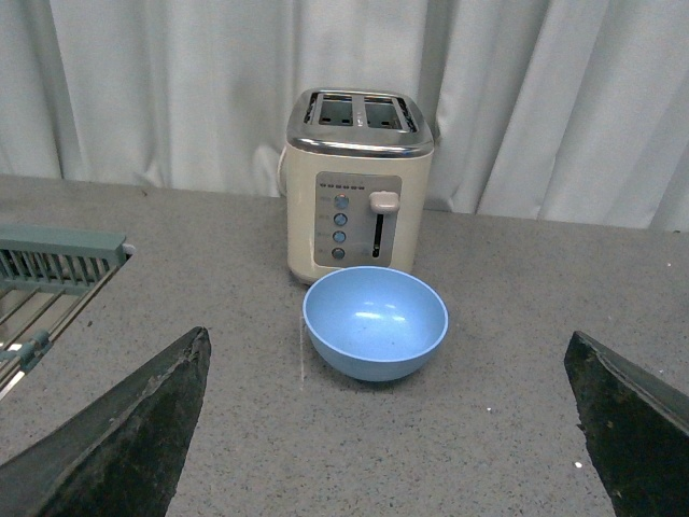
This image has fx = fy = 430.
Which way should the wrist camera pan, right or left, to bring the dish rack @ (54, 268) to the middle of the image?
left
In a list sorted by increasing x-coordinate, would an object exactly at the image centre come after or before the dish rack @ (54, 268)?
after
